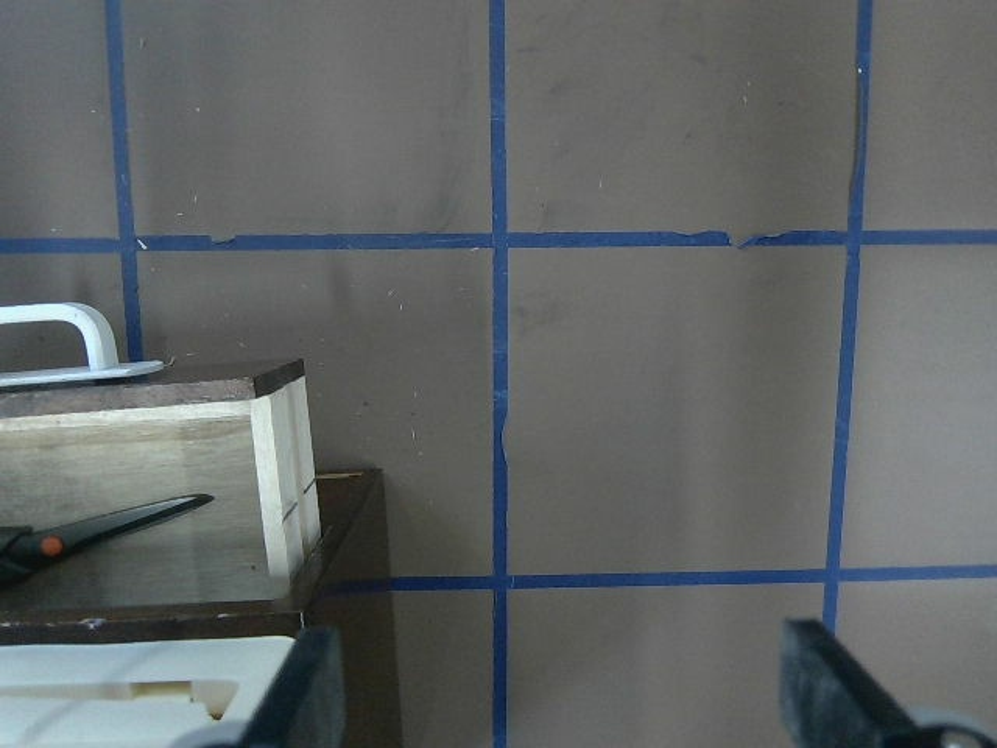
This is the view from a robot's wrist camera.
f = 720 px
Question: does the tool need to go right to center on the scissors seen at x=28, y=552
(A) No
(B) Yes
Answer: A

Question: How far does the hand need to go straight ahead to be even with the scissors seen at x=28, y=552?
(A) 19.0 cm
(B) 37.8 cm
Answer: A

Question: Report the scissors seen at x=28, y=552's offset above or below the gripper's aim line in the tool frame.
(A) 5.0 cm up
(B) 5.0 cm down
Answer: B

